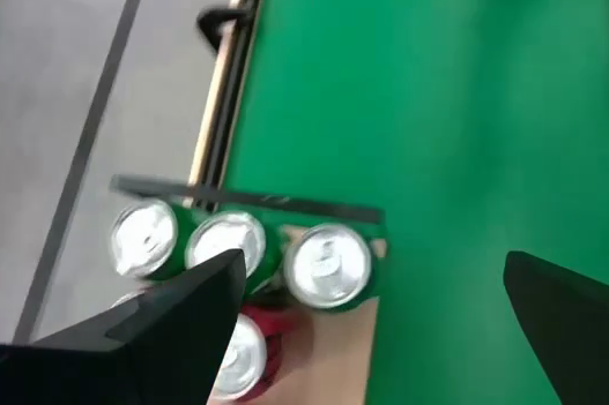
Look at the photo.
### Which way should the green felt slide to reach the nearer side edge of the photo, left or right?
right

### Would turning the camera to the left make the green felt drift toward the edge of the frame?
yes

